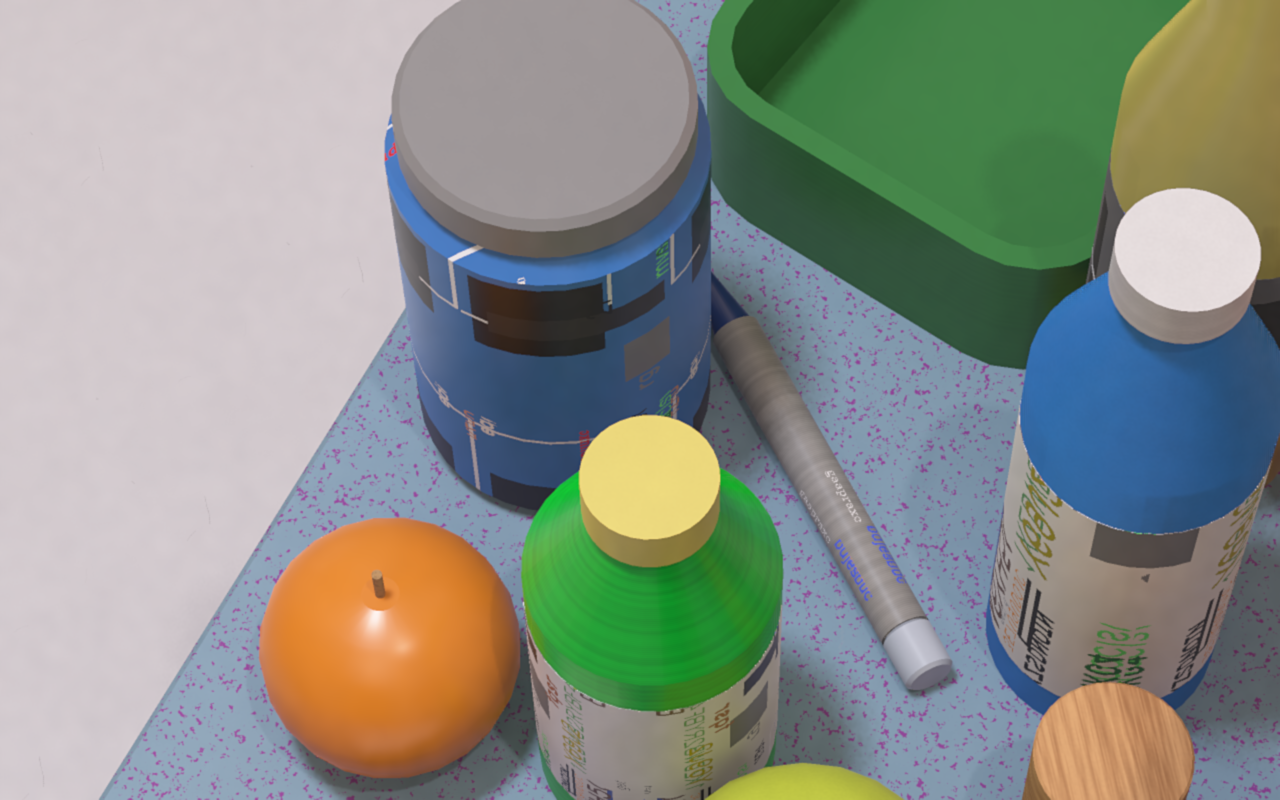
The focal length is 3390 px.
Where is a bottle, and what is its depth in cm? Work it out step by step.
Pixel: (1137, 461)
Edge pixels: (1015, 435), (1266, 476)
Size in pixels = sqrt((1266 - 1015)**2 + (476 - 435)**2) = 254 px
Actual size ~ 5.6 cm
Distance = focal length * actual size / size in pixels = 3390 * 5.6 / 254 = 74.7 cm
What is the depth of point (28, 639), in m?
1.590
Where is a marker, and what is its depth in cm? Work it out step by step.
Pixel: (827, 494)
Edge pixels: (797, 492), (841, 467)
Size in pixels = sqrt((841 - 797)**2 + (492 - 467)**2) = 51 px
Actual size ~ 1.3 cm
Distance = focal length * actual size / size in pixels = 3390 * 1.3 / 51 = 86.4 cm
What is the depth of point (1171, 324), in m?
0.698
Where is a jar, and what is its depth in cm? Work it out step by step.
Pixel: (550, 232)
Edge pixels: (398, 255), (710, 255)
Size in pixels = 710 - 398 = 312 px
Actual size ~ 7.4 cm
Distance = focal length * actual size / size in pixels = 3390 * 7.4 / 312 = 80.4 cm
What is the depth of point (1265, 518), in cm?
87.0
